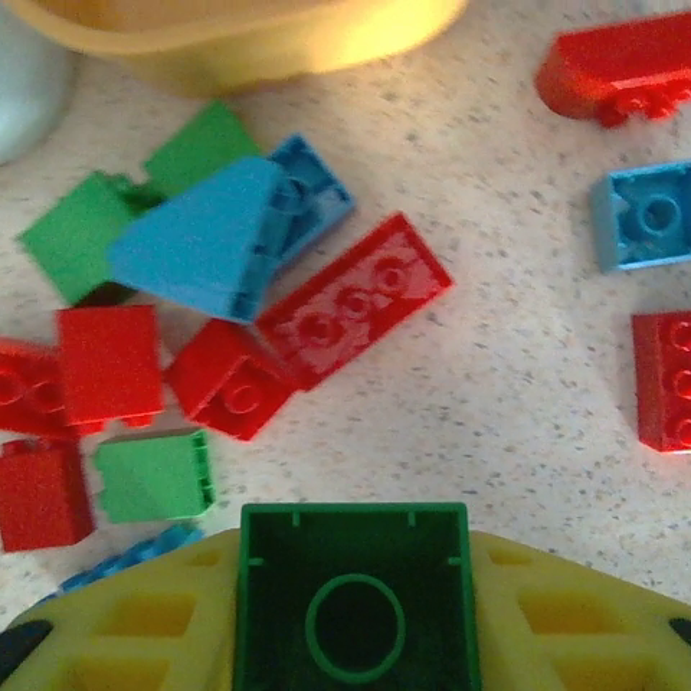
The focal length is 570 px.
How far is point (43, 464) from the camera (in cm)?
21.5
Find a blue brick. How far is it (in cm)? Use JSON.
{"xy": [203, 252], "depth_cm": 16.3}
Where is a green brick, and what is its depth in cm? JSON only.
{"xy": [154, 475], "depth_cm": 21.1}
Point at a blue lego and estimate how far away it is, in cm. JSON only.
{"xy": [651, 209], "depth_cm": 18.7}
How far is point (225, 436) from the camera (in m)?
0.22
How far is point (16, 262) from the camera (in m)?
0.23
